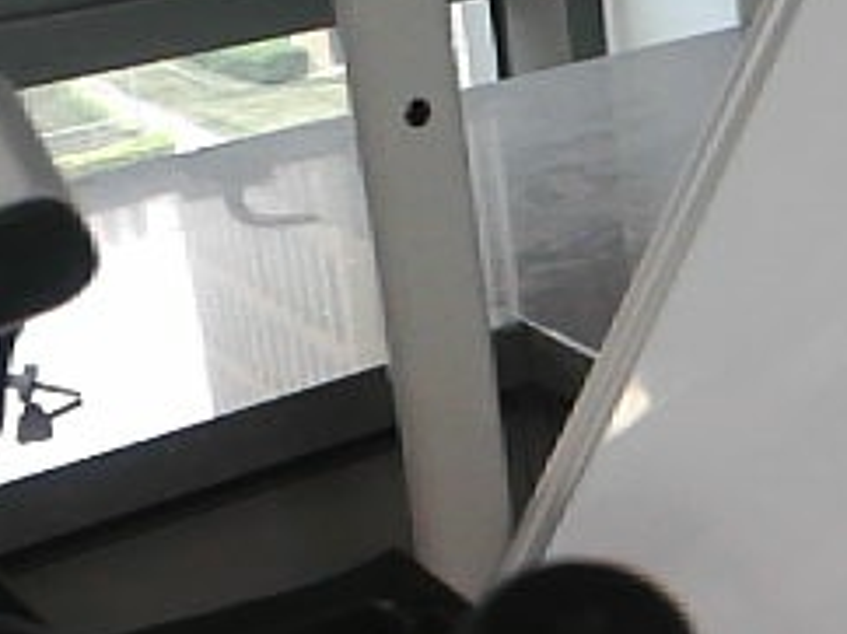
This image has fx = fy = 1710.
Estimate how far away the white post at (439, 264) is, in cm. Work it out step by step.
Physical size ~ 3.5 cm
Endpoints: (381, 273), (477, 259)
Size in the image = sqrt((477 - 381)**2 + (273 - 259)**2) = 97 px
Depth = focal length * physical size / size in the image = 1710 * 3.5 / 97 = 61.7 cm
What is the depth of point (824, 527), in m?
0.518
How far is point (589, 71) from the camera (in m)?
1.789
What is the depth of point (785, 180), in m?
0.583
